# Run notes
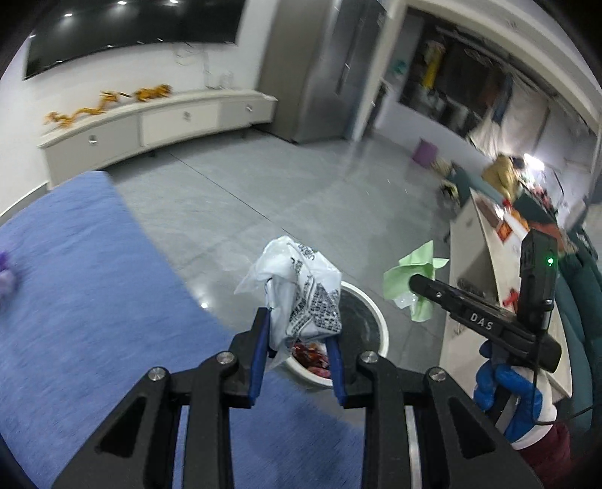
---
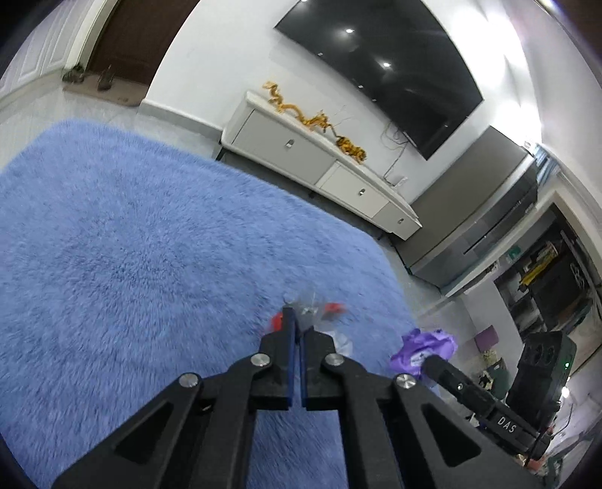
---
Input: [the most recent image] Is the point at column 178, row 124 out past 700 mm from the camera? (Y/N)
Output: Y
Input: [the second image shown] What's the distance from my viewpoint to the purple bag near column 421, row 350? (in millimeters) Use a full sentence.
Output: The photo places the purple bag near column 421, row 350 at a depth of 171 mm.
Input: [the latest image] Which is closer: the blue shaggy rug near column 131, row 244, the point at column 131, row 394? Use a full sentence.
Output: Between the blue shaggy rug near column 131, row 244 and the point at column 131, row 394, the lens is nearest to the point at column 131, row 394.
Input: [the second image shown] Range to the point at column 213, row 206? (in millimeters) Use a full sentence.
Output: The point at column 213, row 206 lies at roughly 223 mm from the camera.
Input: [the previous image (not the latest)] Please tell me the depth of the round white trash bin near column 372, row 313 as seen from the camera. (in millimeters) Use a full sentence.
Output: The distance between the lens and the round white trash bin near column 372, row 313 is 502 mm.
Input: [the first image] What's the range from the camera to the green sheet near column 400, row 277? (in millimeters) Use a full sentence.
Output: The z-distance from the camera to the green sheet near column 400, row 277 is 221 mm.
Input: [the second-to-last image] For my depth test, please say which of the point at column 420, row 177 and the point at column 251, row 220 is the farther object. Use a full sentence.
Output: Comparing the point at column 420, row 177 with the point at column 251, row 220, the object at greater depth is the point at column 420, row 177.
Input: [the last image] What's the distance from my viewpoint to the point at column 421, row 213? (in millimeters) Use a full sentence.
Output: Relative to the camera, the point at column 421, row 213 sits at a depth of 2030 mm.
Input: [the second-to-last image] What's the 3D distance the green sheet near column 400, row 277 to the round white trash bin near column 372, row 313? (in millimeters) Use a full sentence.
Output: The real-world distance between the green sheet near column 400, row 277 and the round white trash bin near column 372, row 313 is approximately 311 mm.
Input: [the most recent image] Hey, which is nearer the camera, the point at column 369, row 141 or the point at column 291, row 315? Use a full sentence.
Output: Comparing the point at column 369, row 141 and the point at column 291, row 315, the smaller distance from the camera belongs to the point at column 291, row 315.
